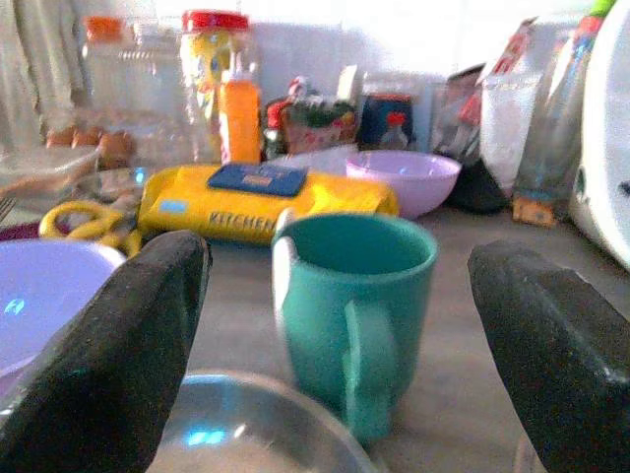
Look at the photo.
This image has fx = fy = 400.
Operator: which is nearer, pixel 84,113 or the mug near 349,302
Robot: The mug near 349,302 is in front.
